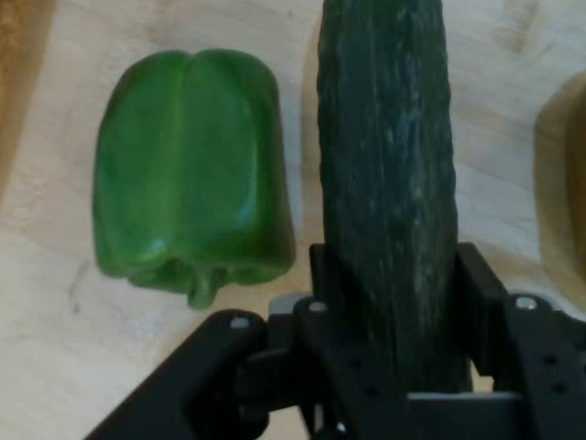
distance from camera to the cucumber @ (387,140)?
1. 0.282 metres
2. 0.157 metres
2
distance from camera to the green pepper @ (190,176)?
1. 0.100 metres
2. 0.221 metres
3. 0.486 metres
2
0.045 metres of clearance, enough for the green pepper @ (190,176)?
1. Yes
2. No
2
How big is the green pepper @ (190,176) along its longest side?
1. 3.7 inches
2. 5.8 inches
1
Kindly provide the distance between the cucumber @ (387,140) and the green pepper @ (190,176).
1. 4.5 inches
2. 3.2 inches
2
